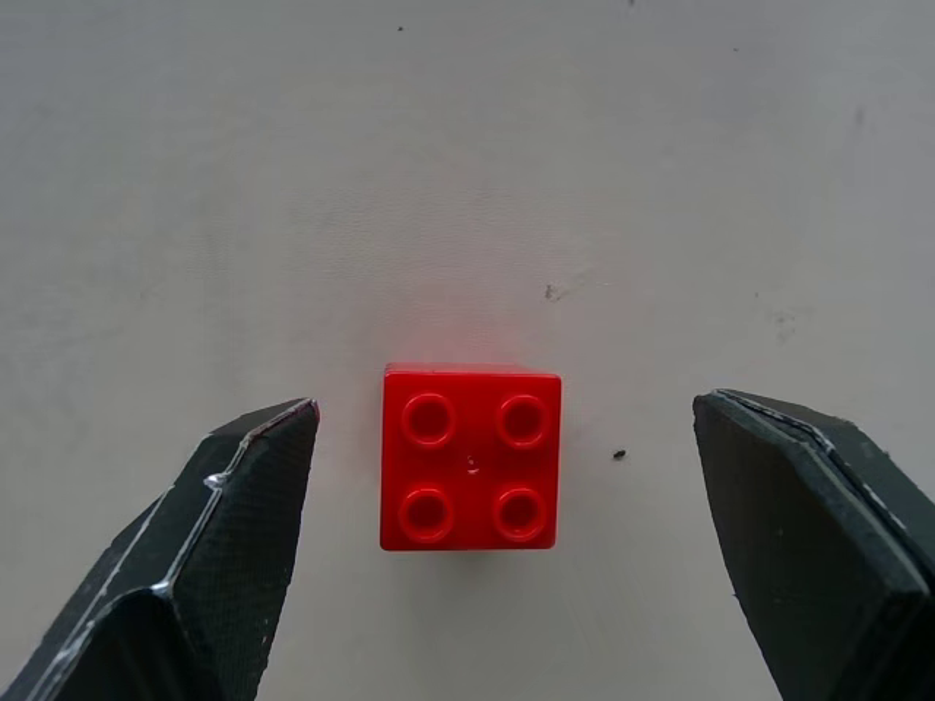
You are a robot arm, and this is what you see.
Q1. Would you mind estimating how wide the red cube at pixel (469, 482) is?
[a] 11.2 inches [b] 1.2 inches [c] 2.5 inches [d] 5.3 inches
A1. b

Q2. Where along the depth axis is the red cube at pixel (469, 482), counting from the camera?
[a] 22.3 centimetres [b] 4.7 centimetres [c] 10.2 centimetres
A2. c

